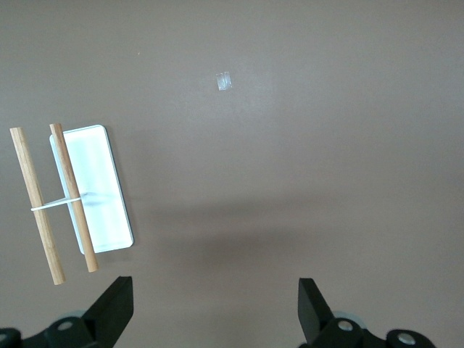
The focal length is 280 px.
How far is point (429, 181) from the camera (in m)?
0.521
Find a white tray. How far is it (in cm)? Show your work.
Position in the image: (88, 143)
Edges: (83, 127), (114, 249)
Apparent size = √((114 − 83)² + (249 − 127)²) = 126 px
Physical size ≈ 24.0 cm
Depth = focal length × physical size / apparent size = 280 × 24.0 / 126 = 53.3 cm
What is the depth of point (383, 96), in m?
0.504
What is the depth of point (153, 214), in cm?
54.3
